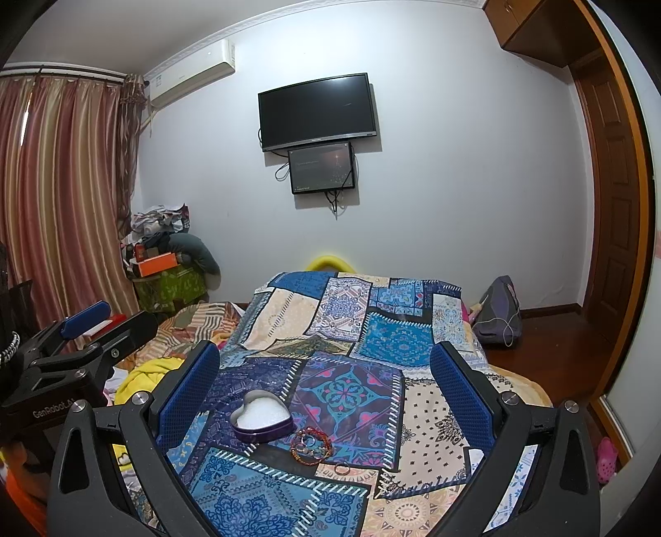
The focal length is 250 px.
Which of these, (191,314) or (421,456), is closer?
(421,456)

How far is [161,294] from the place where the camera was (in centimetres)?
153.3

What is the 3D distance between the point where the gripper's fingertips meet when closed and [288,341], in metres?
0.618

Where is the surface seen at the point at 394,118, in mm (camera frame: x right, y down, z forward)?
(446, -954, 1322)

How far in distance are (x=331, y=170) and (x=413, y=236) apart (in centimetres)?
65.0

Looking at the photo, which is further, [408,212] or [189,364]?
[408,212]

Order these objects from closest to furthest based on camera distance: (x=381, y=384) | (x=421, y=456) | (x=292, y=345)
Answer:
(x=421, y=456) → (x=381, y=384) → (x=292, y=345)

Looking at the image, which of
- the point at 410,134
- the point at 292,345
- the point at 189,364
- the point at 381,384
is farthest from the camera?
the point at 410,134

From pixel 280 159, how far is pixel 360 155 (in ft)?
1.712

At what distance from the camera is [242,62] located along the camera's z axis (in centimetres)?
137.0

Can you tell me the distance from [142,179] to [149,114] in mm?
649

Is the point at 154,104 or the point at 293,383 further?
the point at 154,104

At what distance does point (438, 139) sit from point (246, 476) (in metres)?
1.725

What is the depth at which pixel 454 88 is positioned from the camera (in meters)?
1.152

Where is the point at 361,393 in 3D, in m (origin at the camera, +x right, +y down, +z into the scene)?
(0.070, 0.213, 0.415)

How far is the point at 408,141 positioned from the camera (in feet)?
4.425

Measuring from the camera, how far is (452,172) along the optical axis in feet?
4.407

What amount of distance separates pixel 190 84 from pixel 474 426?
2375 mm

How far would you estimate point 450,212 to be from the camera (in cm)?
142.2

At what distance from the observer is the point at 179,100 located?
1554 millimetres

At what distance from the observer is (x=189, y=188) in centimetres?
176.3

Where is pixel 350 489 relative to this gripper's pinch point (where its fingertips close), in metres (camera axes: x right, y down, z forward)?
(0.035, 0.248, 0.114)

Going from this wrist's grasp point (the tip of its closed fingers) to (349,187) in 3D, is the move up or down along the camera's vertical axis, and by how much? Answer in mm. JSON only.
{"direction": "up", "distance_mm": 546}

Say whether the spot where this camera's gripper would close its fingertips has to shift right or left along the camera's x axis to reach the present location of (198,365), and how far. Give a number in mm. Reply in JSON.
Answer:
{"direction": "left", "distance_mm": 52}

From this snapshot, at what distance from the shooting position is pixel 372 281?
97.3 centimetres

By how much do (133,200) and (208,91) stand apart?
1195 millimetres

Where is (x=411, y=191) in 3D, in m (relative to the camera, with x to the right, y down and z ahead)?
(0.545, -0.504, 1.442)
